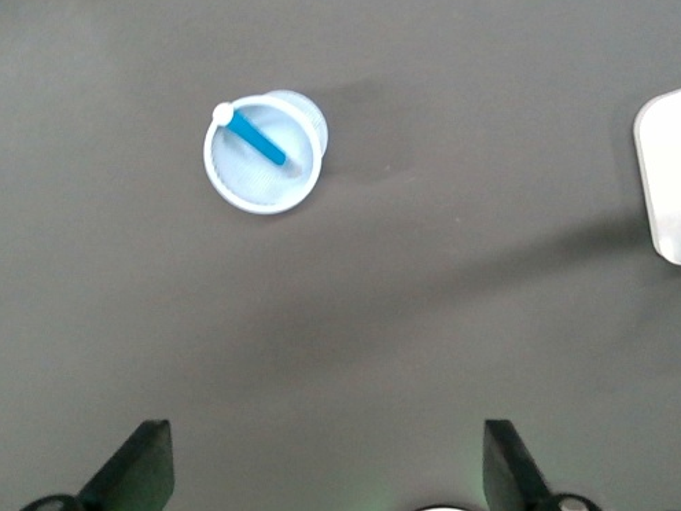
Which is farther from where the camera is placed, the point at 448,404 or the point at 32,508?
the point at 448,404

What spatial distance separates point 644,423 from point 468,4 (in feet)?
1.637

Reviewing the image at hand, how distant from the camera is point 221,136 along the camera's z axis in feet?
1.407

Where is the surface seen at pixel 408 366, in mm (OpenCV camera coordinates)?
(75, 123, 589)

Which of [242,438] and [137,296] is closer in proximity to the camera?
[137,296]

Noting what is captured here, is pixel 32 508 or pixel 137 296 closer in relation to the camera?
pixel 32 508

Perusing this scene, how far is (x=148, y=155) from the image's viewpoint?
516mm

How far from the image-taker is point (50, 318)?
0.589 m

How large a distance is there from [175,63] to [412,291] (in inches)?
12.53

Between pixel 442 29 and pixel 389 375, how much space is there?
0.361 metres

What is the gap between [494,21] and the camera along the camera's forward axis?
1.494 feet

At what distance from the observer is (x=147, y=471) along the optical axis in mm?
136

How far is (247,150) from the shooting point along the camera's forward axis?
0.492 m

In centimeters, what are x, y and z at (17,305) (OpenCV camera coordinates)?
(-35.4, 5.5, 58.6)

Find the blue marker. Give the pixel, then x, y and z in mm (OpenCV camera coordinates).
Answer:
[256, 140], at (-69, -93, 433)

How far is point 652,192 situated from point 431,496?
43.5 cm

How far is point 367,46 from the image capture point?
1.537 feet

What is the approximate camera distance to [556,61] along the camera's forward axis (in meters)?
0.465
